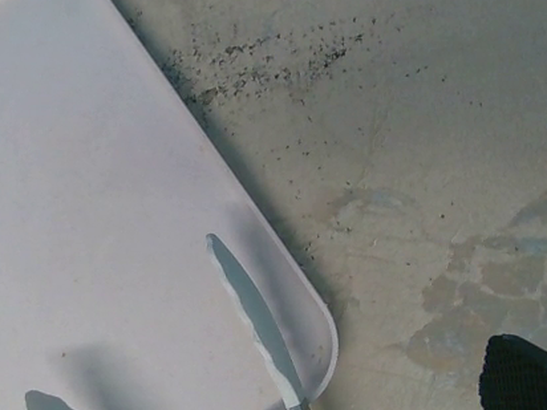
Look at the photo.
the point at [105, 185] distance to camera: 32.7 cm
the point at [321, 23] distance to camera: 32.9 cm
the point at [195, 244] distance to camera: 30.5 cm
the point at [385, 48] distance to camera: 31.7 cm
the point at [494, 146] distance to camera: 29.0 cm
